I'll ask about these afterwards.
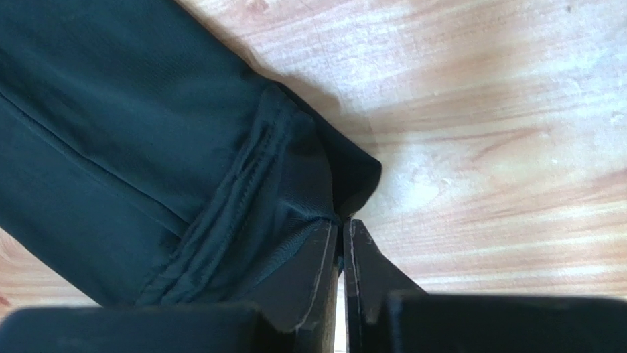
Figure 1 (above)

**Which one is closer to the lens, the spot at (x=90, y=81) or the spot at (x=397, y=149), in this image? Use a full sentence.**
Of the spot at (x=90, y=81) and the spot at (x=397, y=149), the shallower in depth is the spot at (x=397, y=149).

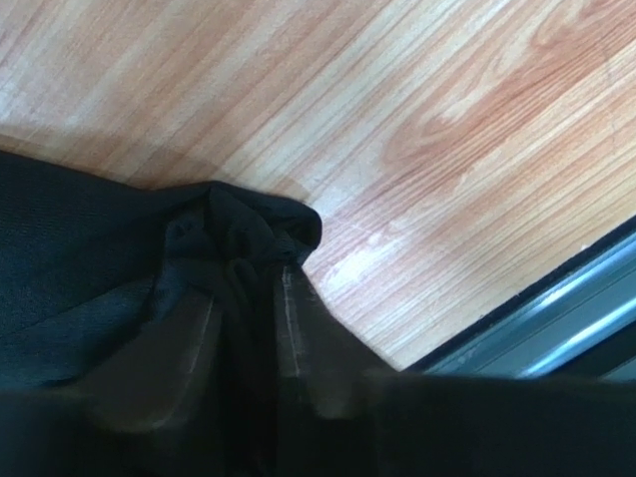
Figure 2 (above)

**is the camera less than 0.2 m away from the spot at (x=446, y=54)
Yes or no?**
Yes.

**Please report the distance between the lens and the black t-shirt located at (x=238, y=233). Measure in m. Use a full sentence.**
From the lens, the black t-shirt located at (x=238, y=233) is about 0.137 m away.

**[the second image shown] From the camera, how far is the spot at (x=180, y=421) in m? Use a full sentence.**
The spot at (x=180, y=421) lies at roughly 0.067 m from the camera.

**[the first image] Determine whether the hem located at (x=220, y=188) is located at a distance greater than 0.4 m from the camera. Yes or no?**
No.

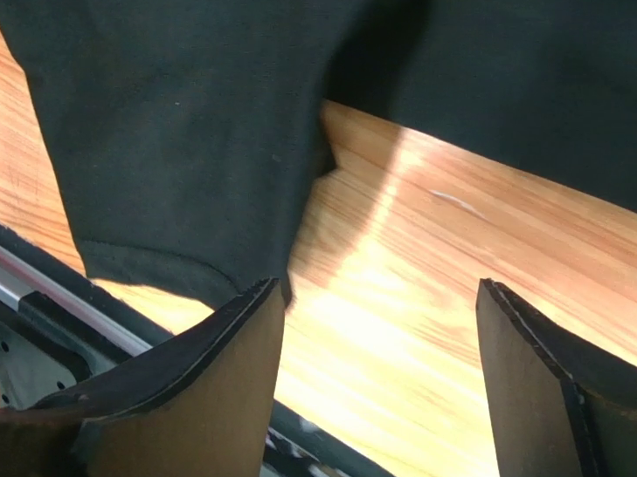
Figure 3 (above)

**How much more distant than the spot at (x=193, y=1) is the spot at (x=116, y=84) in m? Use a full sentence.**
Seen from the camera, the spot at (x=116, y=84) lies further off than the spot at (x=193, y=1) by about 0.030 m.

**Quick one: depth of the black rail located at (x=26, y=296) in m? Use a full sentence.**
The range from the camera to the black rail located at (x=26, y=296) is 0.306 m.

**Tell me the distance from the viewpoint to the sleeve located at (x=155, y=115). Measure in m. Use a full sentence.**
The depth at the sleeve located at (x=155, y=115) is 0.213 m.

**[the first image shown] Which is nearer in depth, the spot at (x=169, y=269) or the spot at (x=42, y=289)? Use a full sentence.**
Weighing the spot at (x=169, y=269) against the spot at (x=42, y=289) for camera distance, the nearer is the spot at (x=169, y=269).

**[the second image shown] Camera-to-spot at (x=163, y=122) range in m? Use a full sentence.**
As far as I can tell, the spot at (x=163, y=122) is 0.123 m from the camera.

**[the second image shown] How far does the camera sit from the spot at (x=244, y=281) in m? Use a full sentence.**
The depth at the spot at (x=244, y=281) is 0.133 m.

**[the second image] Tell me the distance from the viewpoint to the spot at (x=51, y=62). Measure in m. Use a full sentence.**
The range from the camera to the spot at (x=51, y=62) is 0.108 m.

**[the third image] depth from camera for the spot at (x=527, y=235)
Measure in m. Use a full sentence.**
Measured from the camera, the spot at (x=527, y=235) is 0.161 m away.

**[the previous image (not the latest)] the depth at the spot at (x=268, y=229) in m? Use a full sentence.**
The depth at the spot at (x=268, y=229) is 0.140 m.

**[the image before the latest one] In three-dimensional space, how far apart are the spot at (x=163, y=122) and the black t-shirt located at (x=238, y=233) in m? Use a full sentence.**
As the crow flies, the spot at (x=163, y=122) to the black t-shirt located at (x=238, y=233) is 0.029 m.

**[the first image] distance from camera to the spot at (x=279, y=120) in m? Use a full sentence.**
The spot at (x=279, y=120) appears at a camera distance of 0.189 m.

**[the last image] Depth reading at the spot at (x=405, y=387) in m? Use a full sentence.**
In camera coordinates, the spot at (x=405, y=387) has a depth of 0.206 m.

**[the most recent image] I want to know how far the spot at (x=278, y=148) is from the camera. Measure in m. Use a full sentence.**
The distance between the camera and the spot at (x=278, y=148) comes out to 0.183 m.

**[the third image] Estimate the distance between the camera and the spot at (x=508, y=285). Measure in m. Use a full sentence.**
Along the camera's viewing axis, the spot at (x=508, y=285) is 0.170 m out.

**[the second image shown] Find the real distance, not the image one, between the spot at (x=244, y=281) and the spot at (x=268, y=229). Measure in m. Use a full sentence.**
The spot at (x=244, y=281) and the spot at (x=268, y=229) are 0.013 m apart.

